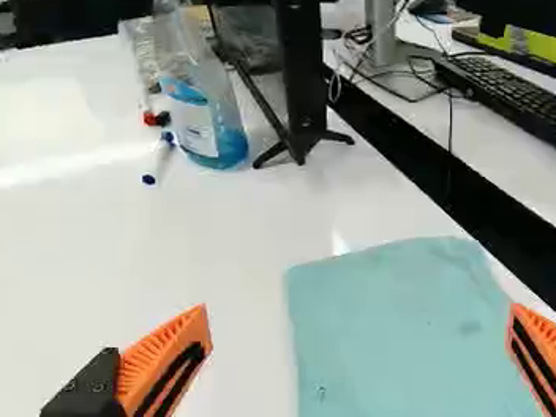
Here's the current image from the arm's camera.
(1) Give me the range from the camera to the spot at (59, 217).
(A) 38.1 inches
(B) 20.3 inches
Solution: B
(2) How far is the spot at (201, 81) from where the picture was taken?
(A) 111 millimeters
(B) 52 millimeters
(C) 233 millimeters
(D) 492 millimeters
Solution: D
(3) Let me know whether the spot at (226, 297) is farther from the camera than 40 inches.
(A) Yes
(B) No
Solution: B
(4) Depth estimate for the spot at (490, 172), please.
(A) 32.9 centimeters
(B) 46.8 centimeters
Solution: B
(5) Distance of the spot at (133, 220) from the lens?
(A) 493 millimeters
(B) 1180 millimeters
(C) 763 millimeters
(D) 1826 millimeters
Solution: A
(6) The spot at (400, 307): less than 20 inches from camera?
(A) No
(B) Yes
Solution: B
